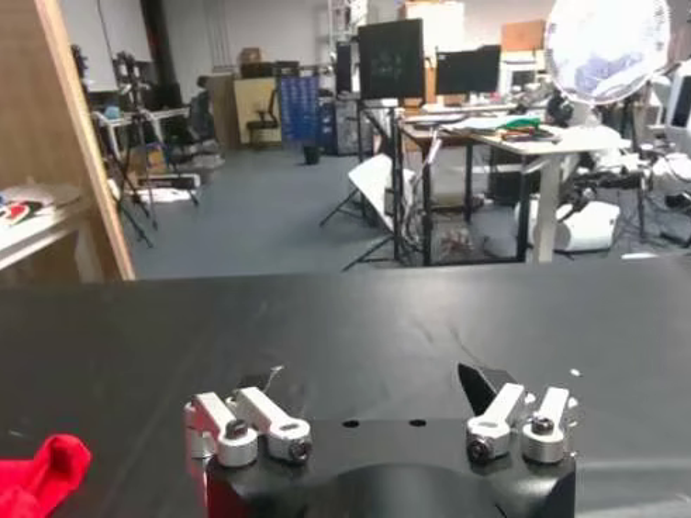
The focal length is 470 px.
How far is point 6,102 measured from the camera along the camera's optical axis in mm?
1308

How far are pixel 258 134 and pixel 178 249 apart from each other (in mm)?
4225

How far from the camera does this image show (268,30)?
21.632 ft

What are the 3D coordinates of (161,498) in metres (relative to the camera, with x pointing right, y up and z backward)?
(-0.122, -0.158, -0.303)

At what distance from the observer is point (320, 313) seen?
52.0 centimetres

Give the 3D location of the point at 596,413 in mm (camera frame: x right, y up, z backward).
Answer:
(191, -117, -346)

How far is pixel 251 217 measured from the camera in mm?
3825

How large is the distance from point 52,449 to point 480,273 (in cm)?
47.2

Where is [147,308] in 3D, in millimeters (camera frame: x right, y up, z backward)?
(-240, -61, -563)

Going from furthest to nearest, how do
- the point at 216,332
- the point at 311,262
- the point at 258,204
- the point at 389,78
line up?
the point at 258,204
the point at 311,262
the point at 389,78
the point at 216,332

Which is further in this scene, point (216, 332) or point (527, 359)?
point (216, 332)

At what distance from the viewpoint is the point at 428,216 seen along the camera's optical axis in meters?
2.256

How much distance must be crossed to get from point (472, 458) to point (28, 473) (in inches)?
11.82

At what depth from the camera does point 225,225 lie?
3.666 metres

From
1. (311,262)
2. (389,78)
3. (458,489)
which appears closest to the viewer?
(458,489)

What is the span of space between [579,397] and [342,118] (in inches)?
238.51

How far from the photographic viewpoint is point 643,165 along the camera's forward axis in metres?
1.311

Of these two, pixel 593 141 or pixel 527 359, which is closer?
pixel 527 359

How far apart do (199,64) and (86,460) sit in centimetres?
722.5

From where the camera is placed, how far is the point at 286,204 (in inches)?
160.51

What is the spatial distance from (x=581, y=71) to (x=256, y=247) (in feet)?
7.462

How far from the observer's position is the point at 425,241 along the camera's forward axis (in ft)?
7.523

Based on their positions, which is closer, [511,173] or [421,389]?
[421,389]
